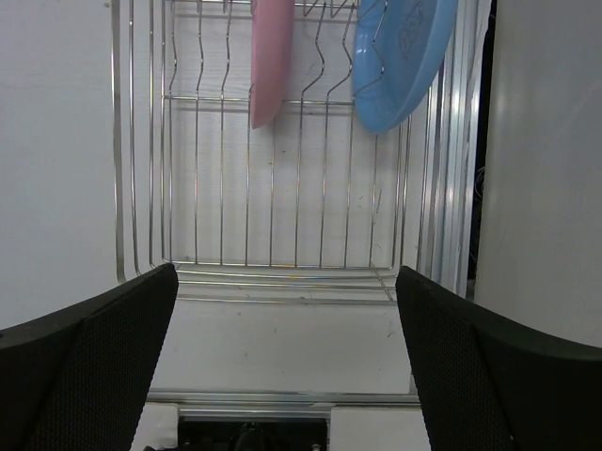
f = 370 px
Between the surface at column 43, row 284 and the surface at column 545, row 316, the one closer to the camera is the surface at column 545, row 316.
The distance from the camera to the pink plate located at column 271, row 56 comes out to 0.268 m.
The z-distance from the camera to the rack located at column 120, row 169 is 0.454 m.
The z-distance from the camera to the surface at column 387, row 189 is 0.463 m.
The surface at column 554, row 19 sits 0.384 m from the camera.
